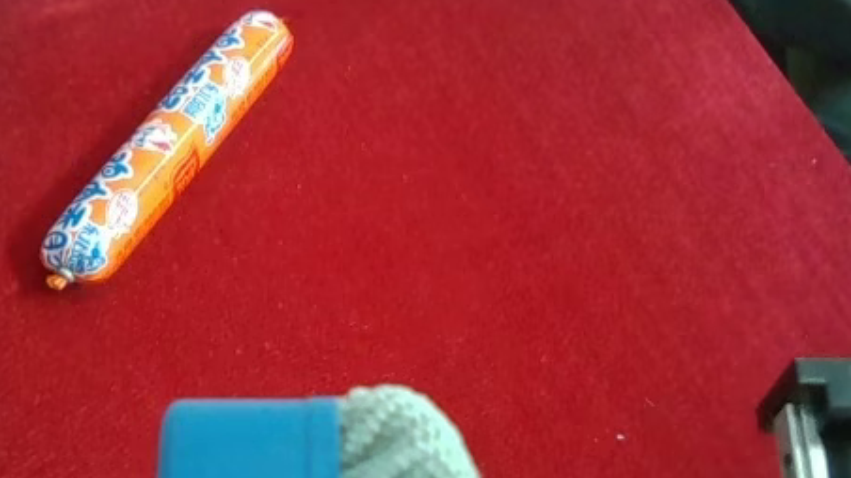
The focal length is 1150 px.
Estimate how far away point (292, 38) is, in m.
0.536
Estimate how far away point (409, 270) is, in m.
0.511
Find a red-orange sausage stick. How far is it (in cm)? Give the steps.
Location: (168, 147)
Opposite edges: (137, 129), (193, 177)
Size in the image = √((193 - 137)² + (177 - 129)²) = 74 px
Actual size ≈ 3.0 cm
Depth = focal length · actual size / size in the image = 1150 · 3.0 / 74 = 46.6 cm
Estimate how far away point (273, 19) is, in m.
0.500
